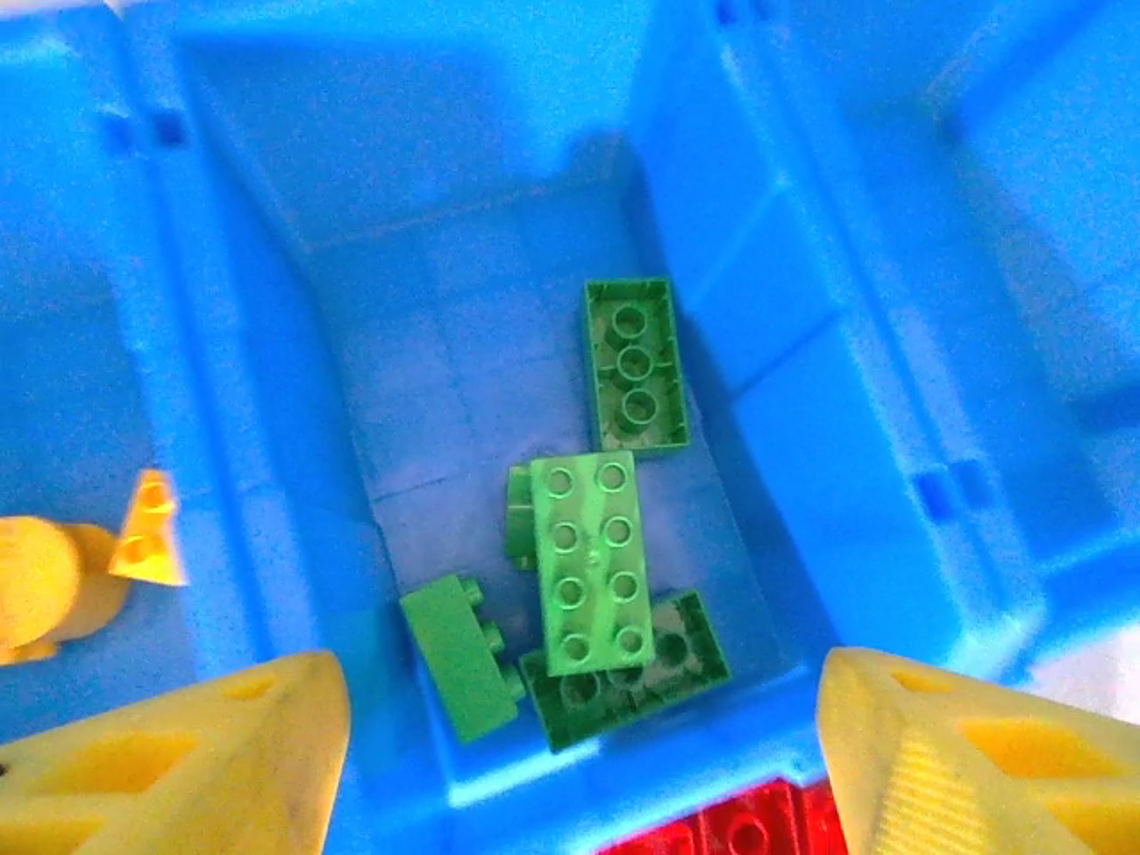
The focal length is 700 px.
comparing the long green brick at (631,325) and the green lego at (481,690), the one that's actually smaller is the green lego.
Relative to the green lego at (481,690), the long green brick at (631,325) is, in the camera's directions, 50 mm to the right, 118 mm up and 51 mm forward.
